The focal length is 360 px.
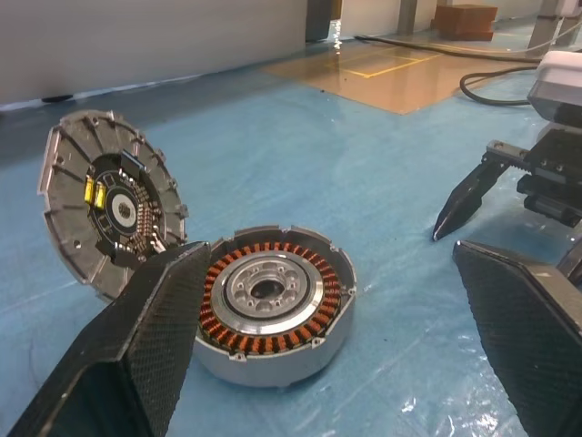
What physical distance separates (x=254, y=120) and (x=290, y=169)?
0.149m

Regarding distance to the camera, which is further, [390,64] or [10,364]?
[390,64]

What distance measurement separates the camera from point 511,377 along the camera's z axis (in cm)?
7.9

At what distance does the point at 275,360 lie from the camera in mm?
154

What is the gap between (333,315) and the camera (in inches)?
6.84

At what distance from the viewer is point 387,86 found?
22.01 inches

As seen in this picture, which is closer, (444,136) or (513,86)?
(444,136)

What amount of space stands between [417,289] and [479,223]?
9.0 centimetres

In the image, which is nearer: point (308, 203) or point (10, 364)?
point (10, 364)

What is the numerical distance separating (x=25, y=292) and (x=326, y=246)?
0.197m

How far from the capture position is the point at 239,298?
7.27 inches

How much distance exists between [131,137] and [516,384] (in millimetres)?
183

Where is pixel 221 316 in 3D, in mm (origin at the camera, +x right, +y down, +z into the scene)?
(-35, 45, 174)

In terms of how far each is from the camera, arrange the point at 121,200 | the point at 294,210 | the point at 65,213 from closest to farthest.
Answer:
the point at 65,213 < the point at 121,200 < the point at 294,210

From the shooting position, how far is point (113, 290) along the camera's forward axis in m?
0.137

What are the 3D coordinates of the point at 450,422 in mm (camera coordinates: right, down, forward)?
(68, 86, 153)

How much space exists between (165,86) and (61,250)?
570 millimetres

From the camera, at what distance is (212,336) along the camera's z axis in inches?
6.59

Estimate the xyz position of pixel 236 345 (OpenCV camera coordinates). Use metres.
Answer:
(-0.026, 0.056, 0.164)

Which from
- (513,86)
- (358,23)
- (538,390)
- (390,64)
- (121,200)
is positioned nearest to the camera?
(538,390)

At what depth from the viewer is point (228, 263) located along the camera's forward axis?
20.8 cm

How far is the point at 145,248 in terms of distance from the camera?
0.172 metres

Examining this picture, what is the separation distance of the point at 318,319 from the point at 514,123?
38.6 centimetres
